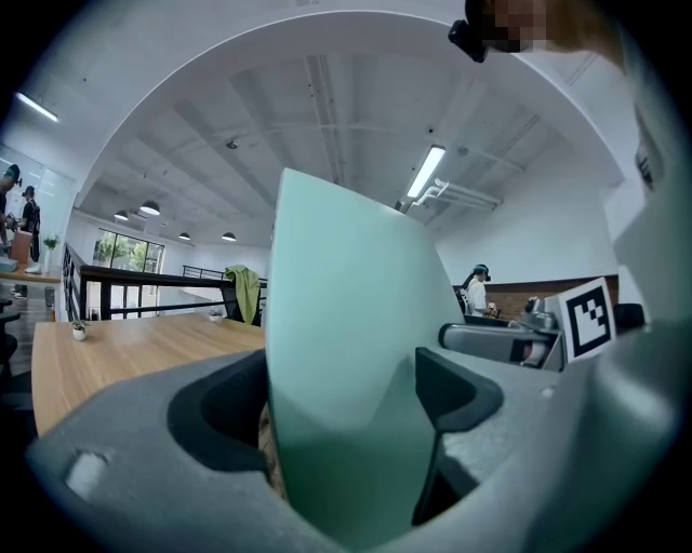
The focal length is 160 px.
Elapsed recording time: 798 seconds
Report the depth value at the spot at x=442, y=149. Estimated at 146 cm.
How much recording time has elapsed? 798 seconds
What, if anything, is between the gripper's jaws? A flat, pale green panel-like object is between the jaws.
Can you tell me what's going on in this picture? A fisheye view from a gripper shows a pale green flat object between its jaws in a bright room with a wooden table, a black railing and people in the background wearing headgear.
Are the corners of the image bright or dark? Dark, from the fisheye lens
